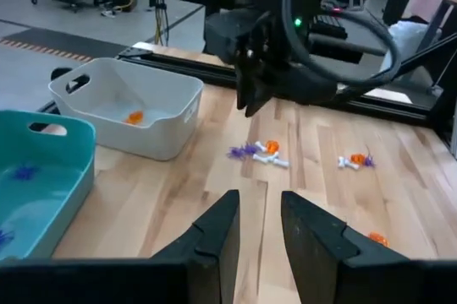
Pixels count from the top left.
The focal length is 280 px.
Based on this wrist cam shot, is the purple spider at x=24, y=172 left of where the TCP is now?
Yes.
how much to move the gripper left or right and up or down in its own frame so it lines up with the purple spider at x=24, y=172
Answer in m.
Left by 0.282 m, then down by 0.085 m.
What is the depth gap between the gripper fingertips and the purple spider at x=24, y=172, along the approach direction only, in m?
Roughly 0.220 m.
